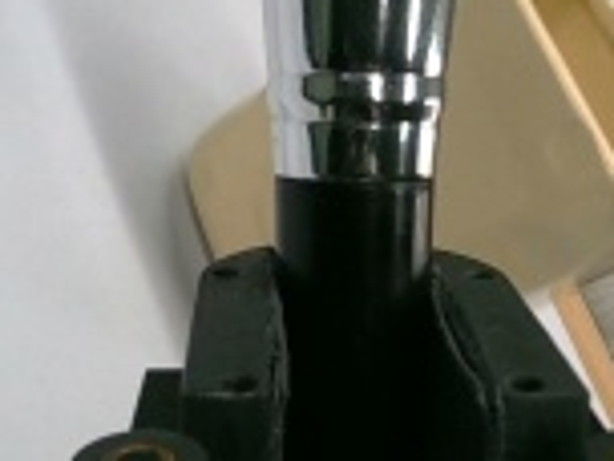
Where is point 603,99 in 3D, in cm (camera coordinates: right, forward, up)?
(8.2, 24.8, 3.6)

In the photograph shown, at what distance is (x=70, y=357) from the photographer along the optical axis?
0.637 ft

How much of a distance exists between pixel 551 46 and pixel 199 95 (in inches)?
5.09

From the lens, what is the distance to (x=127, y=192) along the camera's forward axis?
23.3 cm

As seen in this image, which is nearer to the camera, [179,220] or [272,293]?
[272,293]

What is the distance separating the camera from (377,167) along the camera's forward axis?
0.078m

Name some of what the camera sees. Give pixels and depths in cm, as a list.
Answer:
- brush [349, 192]: 7.8 cm

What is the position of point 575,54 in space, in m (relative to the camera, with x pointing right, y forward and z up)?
(0.075, 0.252, 0.049)

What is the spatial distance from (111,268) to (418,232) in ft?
0.483

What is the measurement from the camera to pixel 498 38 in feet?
0.606

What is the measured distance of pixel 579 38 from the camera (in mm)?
251

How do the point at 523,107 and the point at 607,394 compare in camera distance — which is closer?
the point at 523,107

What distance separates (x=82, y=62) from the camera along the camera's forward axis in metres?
0.245

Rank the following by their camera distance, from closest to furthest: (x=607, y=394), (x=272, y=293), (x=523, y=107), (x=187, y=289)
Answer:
(x=272, y=293), (x=523, y=107), (x=187, y=289), (x=607, y=394)

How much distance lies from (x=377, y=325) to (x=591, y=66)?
0.192 metres

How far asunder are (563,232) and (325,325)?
0.116 meters

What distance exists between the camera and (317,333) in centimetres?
8.1

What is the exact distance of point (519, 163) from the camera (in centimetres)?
18.2
